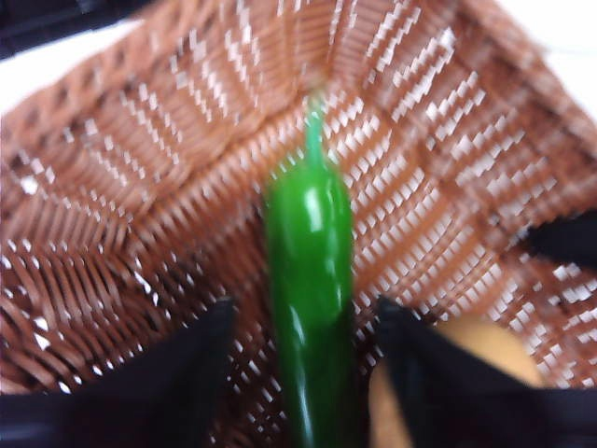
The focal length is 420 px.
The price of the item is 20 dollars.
How much further from the lens than the spot at (453, 432) is the spot at (144, 124)? Answer in mm. around 96mm
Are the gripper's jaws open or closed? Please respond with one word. Open
What's the depth to the spot at (521, 50)? Answer in mm. around 174mm
Quick one: the point located at (308, 271) or the spot at (403, 329), which is farther out from the camera? the point located at (308, 271)
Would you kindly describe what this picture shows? The picture shows a view from a gripper reaching into a brown woven basket that holds a long, shiny green item with a stem and a tan object partly hidden behind a dark finger.
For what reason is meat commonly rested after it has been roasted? Meat is commonly rested after roasting so that it retains more of its juices when it is carved.
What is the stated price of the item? The stated price of the item is 20 dollars.
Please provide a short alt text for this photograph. A glossy green pepper-like object lies in a brown woven basket between dark gripper fingers.
